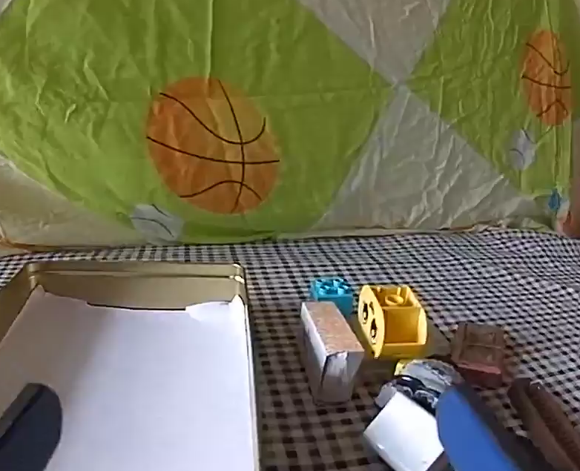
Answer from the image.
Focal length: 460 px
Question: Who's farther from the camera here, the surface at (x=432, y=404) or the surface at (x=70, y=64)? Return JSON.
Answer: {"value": "surface at (x=70, y=64)"}

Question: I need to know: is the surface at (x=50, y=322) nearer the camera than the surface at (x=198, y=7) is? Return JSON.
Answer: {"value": true}

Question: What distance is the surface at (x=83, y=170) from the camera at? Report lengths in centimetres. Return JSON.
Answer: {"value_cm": 46.2}

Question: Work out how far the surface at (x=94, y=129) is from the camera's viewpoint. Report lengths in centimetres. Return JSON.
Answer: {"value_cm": 44.5}

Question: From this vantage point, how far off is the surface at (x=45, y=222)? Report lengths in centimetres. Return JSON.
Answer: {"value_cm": 48.1}

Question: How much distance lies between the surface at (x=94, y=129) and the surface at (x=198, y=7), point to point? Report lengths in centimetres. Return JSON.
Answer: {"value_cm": 17.4}

